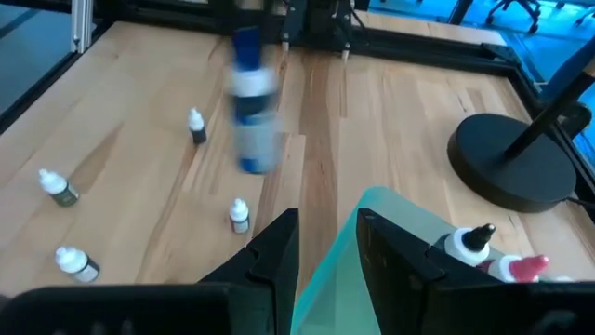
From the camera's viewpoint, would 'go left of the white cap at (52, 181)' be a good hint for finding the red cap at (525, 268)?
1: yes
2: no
2: no

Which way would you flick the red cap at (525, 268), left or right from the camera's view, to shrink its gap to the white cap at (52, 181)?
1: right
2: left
2: left

